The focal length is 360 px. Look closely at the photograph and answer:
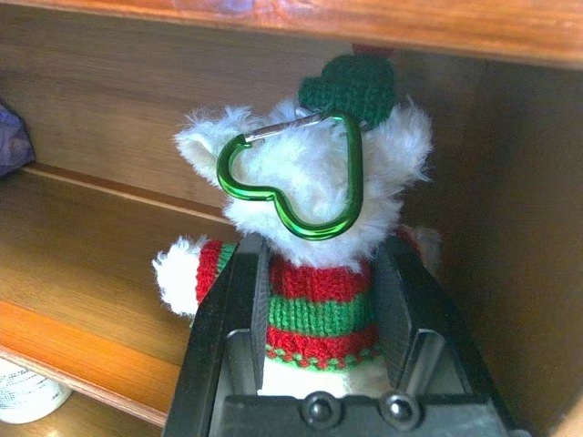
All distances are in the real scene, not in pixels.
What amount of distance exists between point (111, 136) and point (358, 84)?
26.0 centimetres

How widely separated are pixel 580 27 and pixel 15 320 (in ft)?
0.823

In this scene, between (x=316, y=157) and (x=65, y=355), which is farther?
(x=65, y=355)

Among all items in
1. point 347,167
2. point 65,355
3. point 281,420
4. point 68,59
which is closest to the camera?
point 281,420

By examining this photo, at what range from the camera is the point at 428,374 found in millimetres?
72

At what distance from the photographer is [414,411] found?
0.057m

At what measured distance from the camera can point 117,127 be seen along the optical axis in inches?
11.20

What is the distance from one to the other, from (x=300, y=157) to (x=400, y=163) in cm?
2.6

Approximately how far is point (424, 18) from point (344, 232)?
5.2 cm

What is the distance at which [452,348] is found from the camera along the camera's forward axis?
6.6cm

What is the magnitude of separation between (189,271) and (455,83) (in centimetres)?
17.3

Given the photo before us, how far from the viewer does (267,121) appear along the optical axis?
98 millimetres

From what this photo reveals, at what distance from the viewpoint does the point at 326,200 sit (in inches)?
3.43

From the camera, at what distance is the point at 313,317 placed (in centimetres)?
9.5

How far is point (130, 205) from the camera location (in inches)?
11.42

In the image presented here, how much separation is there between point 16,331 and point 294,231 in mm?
185

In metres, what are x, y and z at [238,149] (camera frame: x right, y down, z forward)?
(-0.013, -0.018, 0.094)

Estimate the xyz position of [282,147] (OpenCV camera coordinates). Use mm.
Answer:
(-1, -17, 90)

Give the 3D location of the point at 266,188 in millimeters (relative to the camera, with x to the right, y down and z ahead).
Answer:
(-5, -7, 89)

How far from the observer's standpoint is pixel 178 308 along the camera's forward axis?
0.344 ft

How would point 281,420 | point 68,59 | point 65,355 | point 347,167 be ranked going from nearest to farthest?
point 281,420 < point 347,167 < point 65,355 < point 68,59

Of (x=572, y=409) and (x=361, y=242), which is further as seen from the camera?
(x=361, y=242)

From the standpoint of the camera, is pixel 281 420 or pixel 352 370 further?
pixel 352 370
